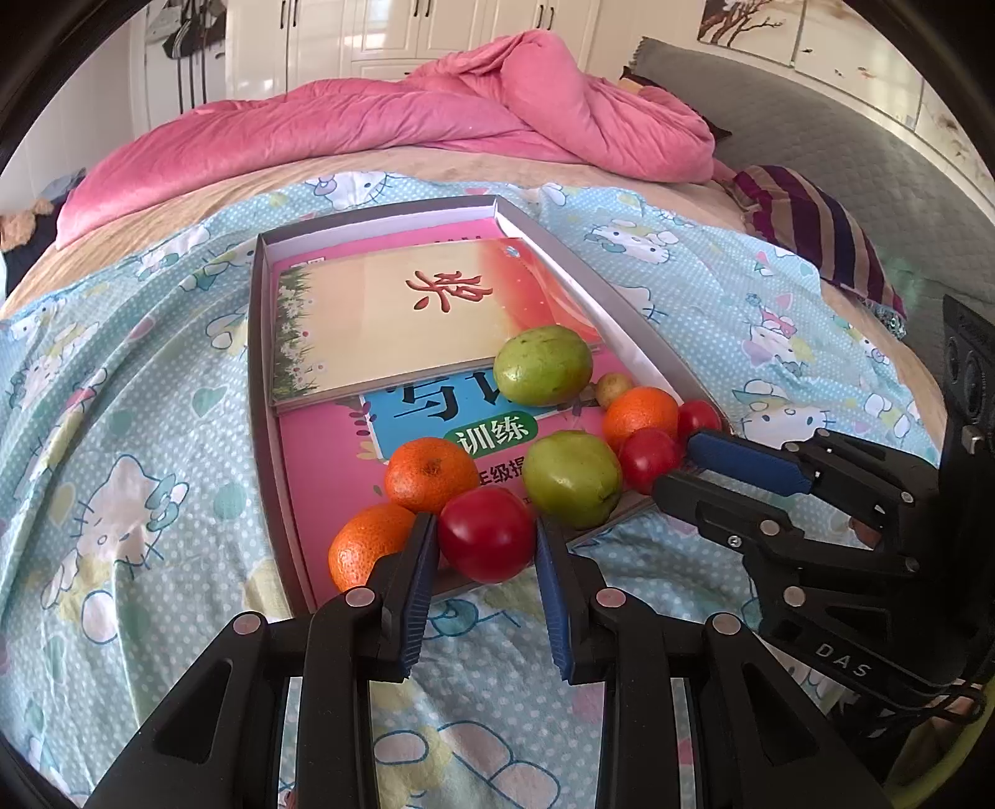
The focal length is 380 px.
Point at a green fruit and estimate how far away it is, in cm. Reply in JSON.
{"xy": [544, 366], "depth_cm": 18.5}
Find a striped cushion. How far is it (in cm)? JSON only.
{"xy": [765, 189], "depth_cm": 61.7}
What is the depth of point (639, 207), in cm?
43.3
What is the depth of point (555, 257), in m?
0.28
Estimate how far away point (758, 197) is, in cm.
62.0
